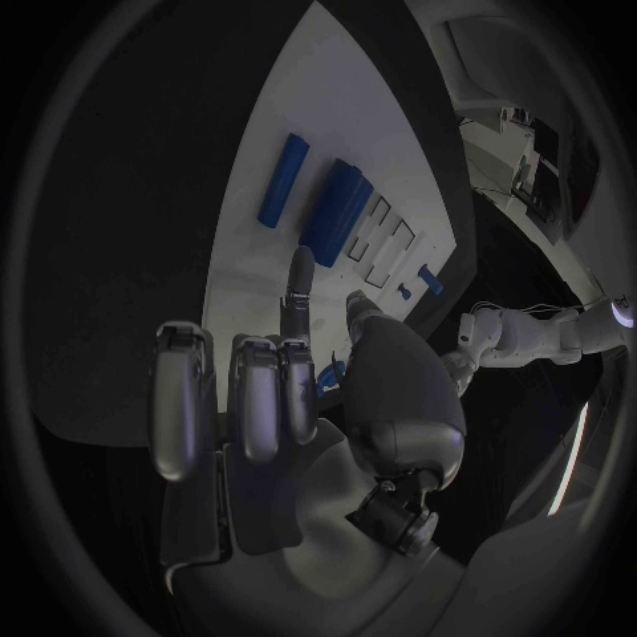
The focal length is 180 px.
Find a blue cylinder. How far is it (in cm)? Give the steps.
Pixel: (292, 155)
Opposite edges: (264, 225), (300, 136)
Size in pixels = sqrt((300 - 264)^2 + (225 - 136)^2) = 96 px
True size ≈ 5.2 cm
Distance = focal length * true size / size in pixels = 180 * 5.2 / 96 = 9.8 cm
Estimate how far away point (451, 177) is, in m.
0.17
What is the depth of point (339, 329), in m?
0.26
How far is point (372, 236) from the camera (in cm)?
16.4
